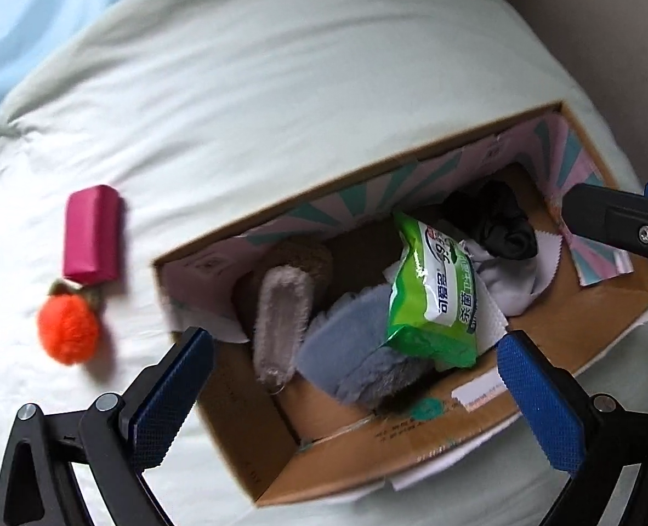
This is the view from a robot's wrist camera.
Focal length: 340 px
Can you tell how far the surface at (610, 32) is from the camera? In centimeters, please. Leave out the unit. 28
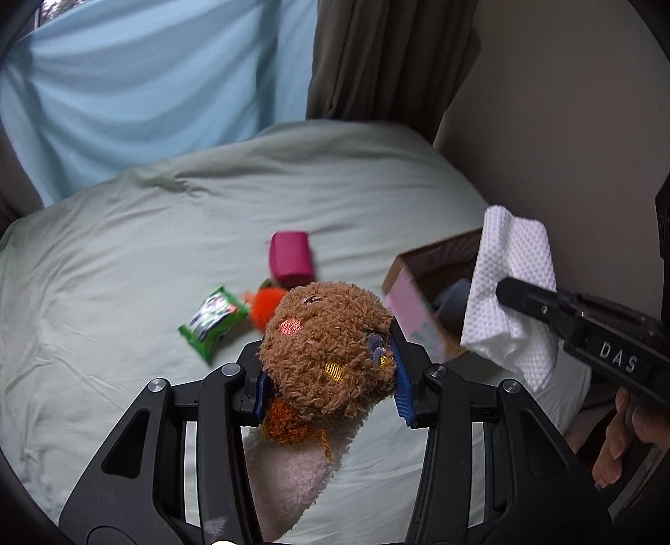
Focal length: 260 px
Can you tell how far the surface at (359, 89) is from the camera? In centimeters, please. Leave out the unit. 70
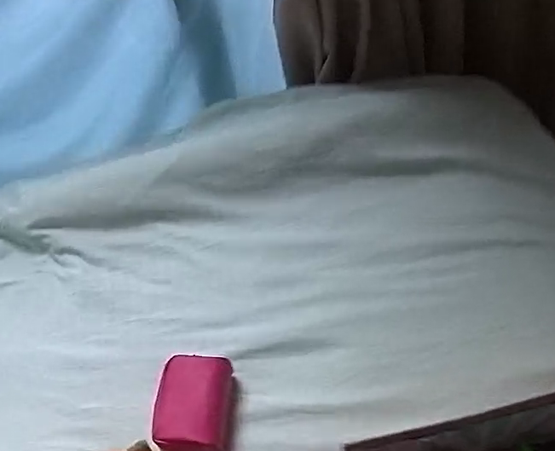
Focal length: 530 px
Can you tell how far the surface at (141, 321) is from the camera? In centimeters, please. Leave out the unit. 59
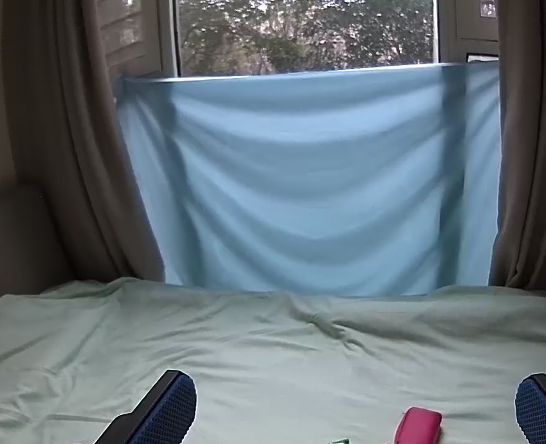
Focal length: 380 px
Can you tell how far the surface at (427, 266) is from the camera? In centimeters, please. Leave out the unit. 118
